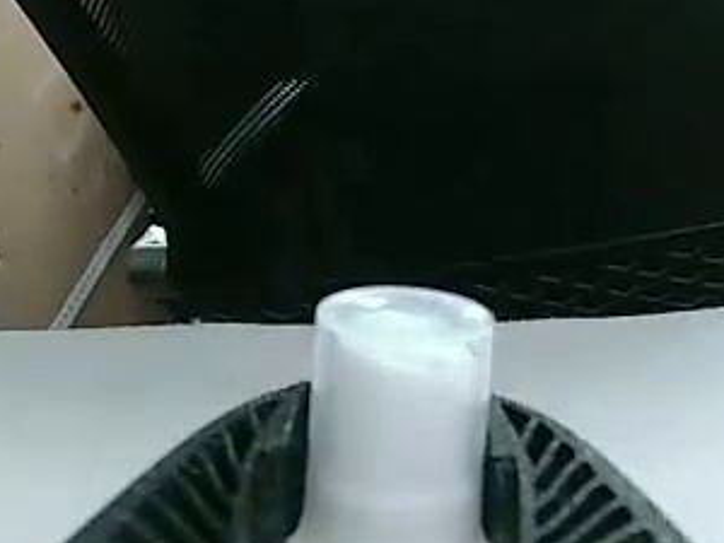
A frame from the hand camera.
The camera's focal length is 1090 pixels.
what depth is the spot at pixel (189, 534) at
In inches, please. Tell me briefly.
Seen from the camera, the spot at pixel (189, 534) lies at a depth of 4.3 in.

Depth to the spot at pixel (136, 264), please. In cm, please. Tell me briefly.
In camera coordinates, the spot at pixel (136, 264) has a depth of 70.5 cm.

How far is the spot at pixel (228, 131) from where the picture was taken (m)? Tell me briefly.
The camera sees the spot at pixel (228, 131) at a depth of 0.570 m.

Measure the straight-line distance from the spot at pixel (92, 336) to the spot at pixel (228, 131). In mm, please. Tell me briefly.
Going straight from the spot at pixel (92, 336) to the spot at pixel (228, 131) covers 162 mm.

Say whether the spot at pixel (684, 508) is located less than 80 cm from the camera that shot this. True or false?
true

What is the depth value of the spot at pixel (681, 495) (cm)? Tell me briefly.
From where the picture was taken, the spot at pixel (681, 495) is about 32.7 cm away.

